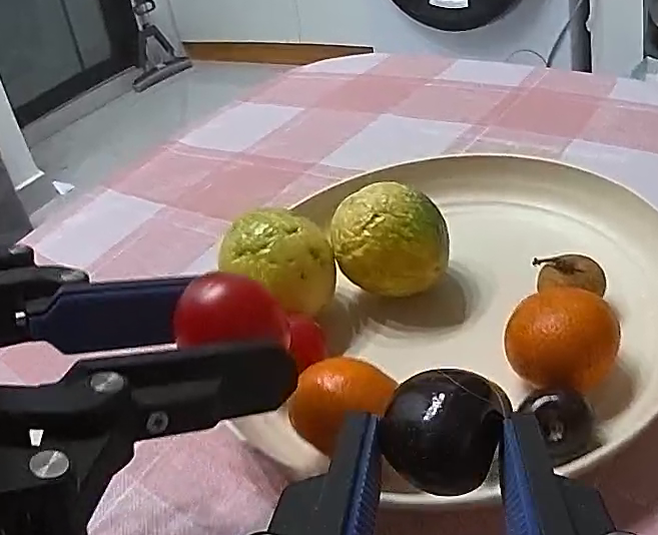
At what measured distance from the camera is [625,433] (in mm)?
160

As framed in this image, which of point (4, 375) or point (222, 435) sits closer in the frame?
point (222, 435)

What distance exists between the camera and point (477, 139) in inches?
15.24

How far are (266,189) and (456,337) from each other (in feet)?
0.632

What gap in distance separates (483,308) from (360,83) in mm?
328

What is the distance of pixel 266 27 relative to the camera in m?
2.170

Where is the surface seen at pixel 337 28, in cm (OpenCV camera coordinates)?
(0.7, -79.6, 194.6)

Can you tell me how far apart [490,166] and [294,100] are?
26.0 cm

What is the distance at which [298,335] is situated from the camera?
0.235 m

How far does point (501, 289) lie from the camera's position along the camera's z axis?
25.9 cm

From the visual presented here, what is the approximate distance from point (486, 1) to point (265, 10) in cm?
103.2

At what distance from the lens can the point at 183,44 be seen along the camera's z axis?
2551mm

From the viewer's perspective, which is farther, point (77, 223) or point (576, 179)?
point (77, 223)

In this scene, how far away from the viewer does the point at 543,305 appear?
199 millimetres

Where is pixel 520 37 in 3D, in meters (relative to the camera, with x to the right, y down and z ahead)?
(0.450, -0.567, 1.371)

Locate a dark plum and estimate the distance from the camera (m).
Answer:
(445, 430), 0.116 m

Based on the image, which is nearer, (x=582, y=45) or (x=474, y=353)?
(x=474, y=353)

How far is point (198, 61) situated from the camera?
2.528 metres
